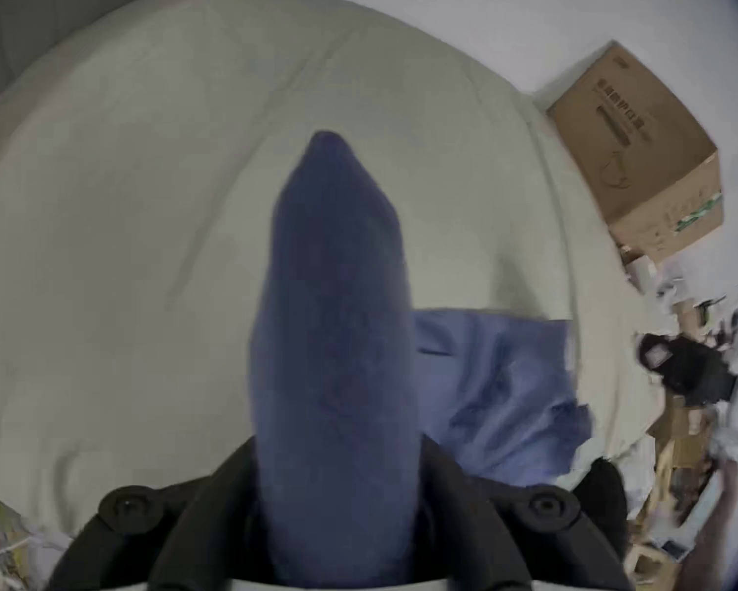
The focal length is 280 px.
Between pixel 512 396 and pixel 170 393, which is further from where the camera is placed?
pixel 512 396

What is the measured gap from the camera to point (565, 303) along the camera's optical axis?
13.78 inches

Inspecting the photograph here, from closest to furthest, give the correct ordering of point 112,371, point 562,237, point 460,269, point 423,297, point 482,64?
point 112,371
point 423,297
point 460,269
point 562,237
point 482,64

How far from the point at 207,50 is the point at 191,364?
1.338 feet

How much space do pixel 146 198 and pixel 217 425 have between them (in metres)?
0.176

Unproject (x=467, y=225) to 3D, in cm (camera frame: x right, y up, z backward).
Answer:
(11.1, 7.6, -29.6)

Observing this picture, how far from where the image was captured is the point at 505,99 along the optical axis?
0.608 metres

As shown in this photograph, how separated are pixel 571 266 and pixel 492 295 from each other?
251mm

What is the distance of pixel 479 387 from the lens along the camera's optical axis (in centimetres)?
23.9

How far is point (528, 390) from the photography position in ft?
0.811

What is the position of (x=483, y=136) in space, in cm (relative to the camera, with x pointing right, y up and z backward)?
(20.5, 26.9, -41.2)

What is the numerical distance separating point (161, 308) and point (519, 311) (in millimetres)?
336

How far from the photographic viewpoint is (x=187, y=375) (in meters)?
0.143

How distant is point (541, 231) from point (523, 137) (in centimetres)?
31.1

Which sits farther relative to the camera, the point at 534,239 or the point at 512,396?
the point at 534,239

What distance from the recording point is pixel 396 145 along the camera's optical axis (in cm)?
29.4

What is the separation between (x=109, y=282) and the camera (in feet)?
0.439

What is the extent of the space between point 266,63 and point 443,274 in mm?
348

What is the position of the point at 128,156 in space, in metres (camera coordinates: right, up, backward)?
(-0.206, 0.121, -0.161)

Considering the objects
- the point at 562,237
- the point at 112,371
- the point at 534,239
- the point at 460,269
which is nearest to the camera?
the point at 112,371

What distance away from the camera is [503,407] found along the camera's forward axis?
234 mm

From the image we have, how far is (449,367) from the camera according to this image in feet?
0.752

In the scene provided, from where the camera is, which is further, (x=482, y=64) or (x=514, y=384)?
(x=482, y=64)
